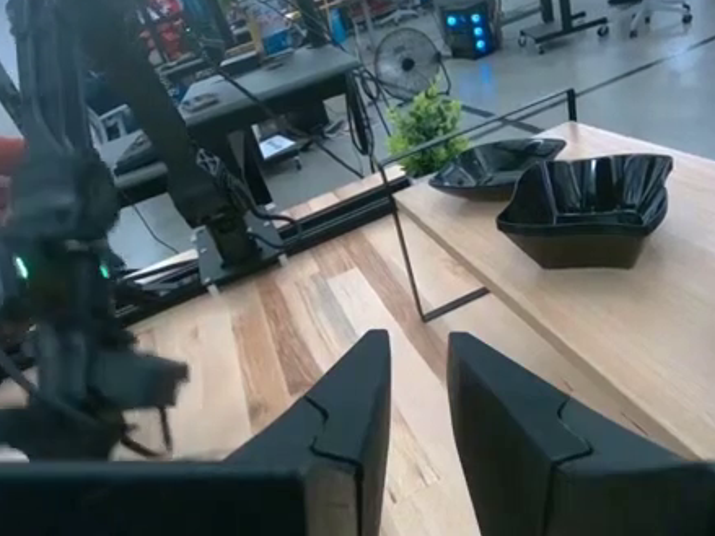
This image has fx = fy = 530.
1. Is pixel (481, 38) in front of pixel (339, 424), as seen from the camera?
(A) Yes (B) No
(B)
2. distance from camera to pixel (289, 311)?
(A) 671 millimetres (B) 370 millimetres (C) 1215 millimetres
(A)
3. How far does the camera sit from pixel (64, 282)?
(A) 94 millimetres (B) 876 millimetres (C) 197 millimetres (D) 416 millimetres
(D)
4. Find the distance between pixel (593, 165) and the camera.
(A) 160 millimetres (B) 331 millimetres
(B)
